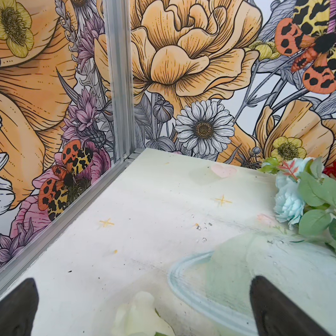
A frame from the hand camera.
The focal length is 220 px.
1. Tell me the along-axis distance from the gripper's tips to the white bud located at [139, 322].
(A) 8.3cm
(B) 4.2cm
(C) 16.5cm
B
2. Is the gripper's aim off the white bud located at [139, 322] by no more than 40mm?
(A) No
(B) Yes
A
